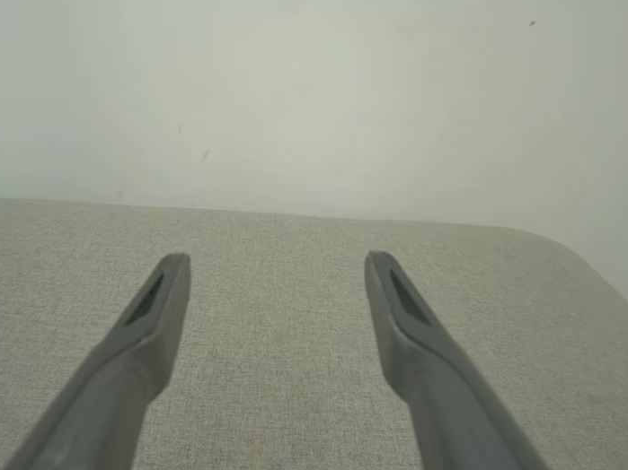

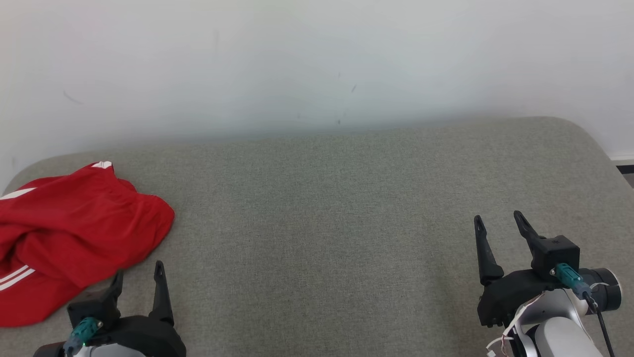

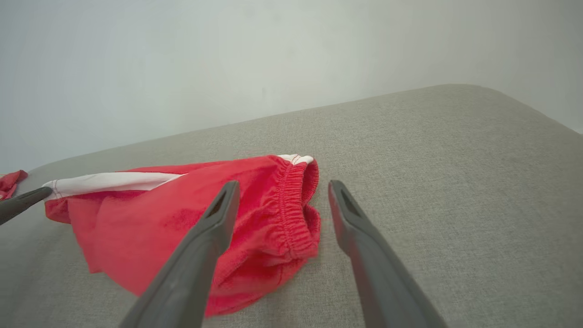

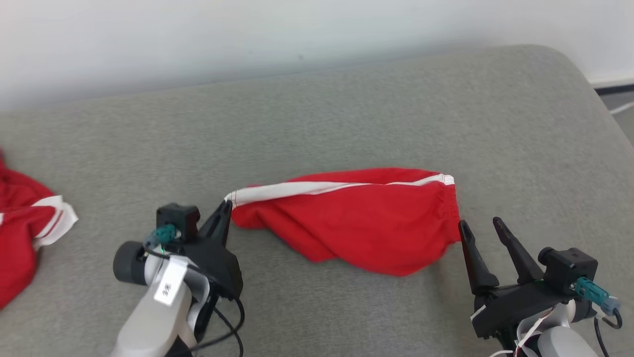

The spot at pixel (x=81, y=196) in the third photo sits 0.233 m from the camera.
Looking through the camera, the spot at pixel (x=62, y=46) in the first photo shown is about 0.471 m away.
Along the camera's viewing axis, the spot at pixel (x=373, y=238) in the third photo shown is 0.074 m out.
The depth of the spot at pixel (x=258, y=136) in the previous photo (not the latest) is 0.338 m.
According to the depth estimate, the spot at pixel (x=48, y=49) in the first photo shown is 0.472 m from the camera.
